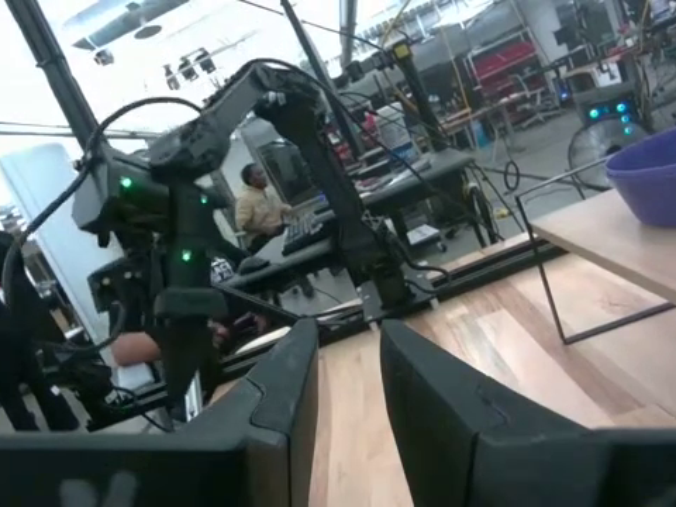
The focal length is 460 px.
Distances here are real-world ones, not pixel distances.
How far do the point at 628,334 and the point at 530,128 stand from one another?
3.77 metres

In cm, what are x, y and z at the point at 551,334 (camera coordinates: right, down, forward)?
(24.7, 9.4, 55.0)

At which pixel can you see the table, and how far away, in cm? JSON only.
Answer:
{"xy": [658, 251], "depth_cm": 32.8}

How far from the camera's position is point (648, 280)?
301 millimetres

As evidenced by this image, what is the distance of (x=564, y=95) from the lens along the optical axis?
378.5 cm

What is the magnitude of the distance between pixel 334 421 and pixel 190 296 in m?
0.26

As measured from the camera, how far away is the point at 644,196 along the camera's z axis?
0.35 metres

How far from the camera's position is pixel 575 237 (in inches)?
16.08

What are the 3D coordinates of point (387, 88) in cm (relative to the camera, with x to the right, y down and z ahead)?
(16.5, -55.6, 155.9)

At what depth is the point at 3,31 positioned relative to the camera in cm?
309.5

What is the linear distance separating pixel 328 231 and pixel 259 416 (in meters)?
1.26

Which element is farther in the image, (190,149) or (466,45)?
(466,45)

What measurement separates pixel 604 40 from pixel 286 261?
3.58 meters

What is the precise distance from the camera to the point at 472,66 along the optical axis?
3851mm

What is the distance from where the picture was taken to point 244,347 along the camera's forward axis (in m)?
0.89

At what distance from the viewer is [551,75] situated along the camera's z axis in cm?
376.3

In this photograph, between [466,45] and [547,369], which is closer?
[547,369]

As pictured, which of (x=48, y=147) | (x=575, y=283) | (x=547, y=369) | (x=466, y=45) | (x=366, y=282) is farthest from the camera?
(x=466, y=45)
